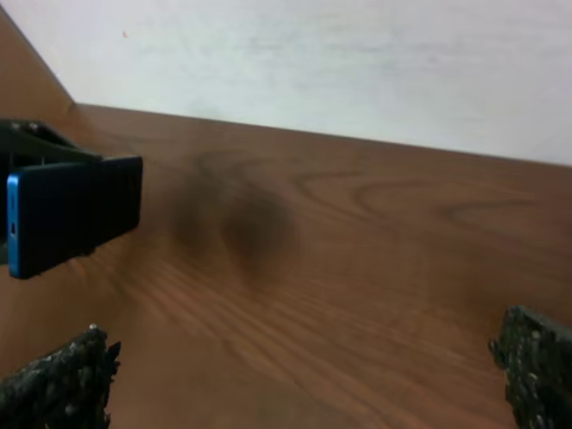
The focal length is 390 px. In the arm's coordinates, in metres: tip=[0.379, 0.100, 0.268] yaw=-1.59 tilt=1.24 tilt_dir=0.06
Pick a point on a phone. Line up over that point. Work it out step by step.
Phone: pixel (73, 204)
Going straight down, the gripper lands: below the image
Gap right in the image ≈ -0.184 m
Gap up in the image ≈ 0.167 m
Image right, in the arm's axes = (cos(yaw), sin(yaw)) = (cos(-1.59), sin(-1.59)) = (-0.019, -1.000)
Image up, in the arm's axes = (-sin(yaw), cos(yaw)) = (1.000, -0.019)
Move = gap right * image right + gap up * image up = -0.184 * (-0.019, -1.000) + 0.167 * (1.000, -0.019) = (0.170, 0.181) m
Target = tip + move = (0.379, 0.100) + (0.170, 0.181) = (0.549, 0.281) m
Distance to move = sqrt(0.170^2 + 0.181^2) = 0.248 m
Lined up before the move (within 0.02 m)? 0.248 >= 0.02, so no
